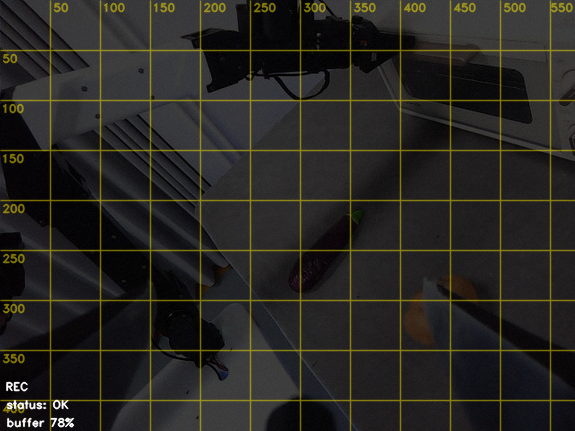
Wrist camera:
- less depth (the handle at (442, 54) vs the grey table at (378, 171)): The handle.
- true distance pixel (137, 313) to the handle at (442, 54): 19 in.
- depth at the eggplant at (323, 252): 24 in.
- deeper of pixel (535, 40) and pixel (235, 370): Pixel (235, 370).
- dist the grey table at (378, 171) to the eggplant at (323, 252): 7 in.
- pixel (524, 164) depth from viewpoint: 22 in.
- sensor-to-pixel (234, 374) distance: 24 in.
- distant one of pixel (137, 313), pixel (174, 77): Pixel (174, 77).
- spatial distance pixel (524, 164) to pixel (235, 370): 20 in.
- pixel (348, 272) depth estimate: 24 in.
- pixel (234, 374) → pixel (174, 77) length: 17 in.
